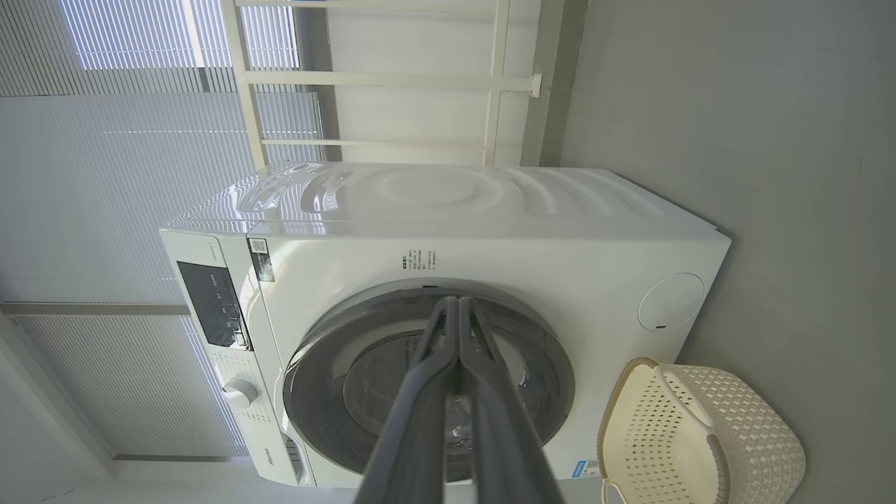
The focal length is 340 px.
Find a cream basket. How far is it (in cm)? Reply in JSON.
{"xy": [714, 438], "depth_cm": 36.1}
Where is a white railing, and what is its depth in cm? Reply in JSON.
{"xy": [493, 82], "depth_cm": 102.5}
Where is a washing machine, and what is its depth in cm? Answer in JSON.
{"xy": [322, 254], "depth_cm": 44.0}
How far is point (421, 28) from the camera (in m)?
1.005
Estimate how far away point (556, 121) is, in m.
1.011
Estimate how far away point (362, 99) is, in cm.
105.8
